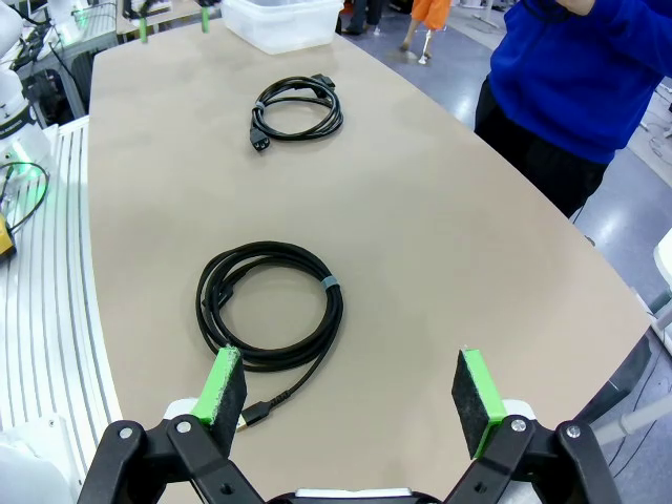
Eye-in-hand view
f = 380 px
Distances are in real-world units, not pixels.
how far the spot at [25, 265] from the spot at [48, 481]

41.7cm

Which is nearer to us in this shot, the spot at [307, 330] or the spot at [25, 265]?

the spot at [307, 330]

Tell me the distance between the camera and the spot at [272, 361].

32.7cm

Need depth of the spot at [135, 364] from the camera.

32.2cm

